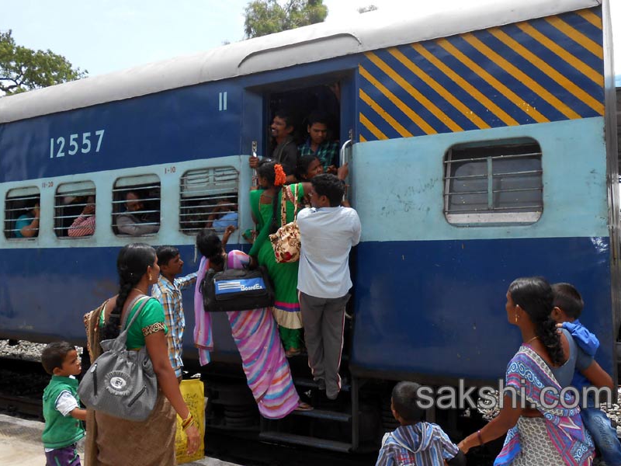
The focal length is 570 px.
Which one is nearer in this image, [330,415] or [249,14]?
[330,415]

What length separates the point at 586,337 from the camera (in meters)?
2.59

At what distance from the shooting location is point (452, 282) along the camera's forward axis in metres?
3.57

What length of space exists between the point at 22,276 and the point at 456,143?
4580mm

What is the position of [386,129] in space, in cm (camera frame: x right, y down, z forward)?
(51, -70, 387)

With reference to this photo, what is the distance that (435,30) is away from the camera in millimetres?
3738

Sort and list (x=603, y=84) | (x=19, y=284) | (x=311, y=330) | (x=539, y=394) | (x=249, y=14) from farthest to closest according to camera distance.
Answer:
1. (x=249, y=14)
2. (x=19, y=284)
3. (x=311, y=330)
4. (x=603, y=84)
5. (x=539, y=394)

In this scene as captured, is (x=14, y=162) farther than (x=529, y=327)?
Yes

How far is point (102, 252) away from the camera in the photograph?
203 inches

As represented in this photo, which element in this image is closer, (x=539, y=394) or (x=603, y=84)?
(x=539, y=394)

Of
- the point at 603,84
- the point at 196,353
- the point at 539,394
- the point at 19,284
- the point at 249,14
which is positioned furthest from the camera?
the point at 249,14

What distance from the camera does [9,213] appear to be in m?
6.11

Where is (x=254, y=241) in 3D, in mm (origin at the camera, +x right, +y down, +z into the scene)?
(-406, 65, 4191)

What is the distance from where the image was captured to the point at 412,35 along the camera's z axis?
3.81 meters

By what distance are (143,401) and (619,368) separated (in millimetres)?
2861

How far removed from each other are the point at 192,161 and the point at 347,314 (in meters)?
1.81

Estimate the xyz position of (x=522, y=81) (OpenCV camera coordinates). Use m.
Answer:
(1.27, -0.90, 3.45)

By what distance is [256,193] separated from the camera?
13.6 feet

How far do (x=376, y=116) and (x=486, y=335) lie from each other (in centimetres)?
160

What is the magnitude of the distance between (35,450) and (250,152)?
2.81 meters

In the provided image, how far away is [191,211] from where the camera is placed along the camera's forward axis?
4701 millimetres

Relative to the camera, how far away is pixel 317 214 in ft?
12.0

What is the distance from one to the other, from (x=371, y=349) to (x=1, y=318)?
4.25m
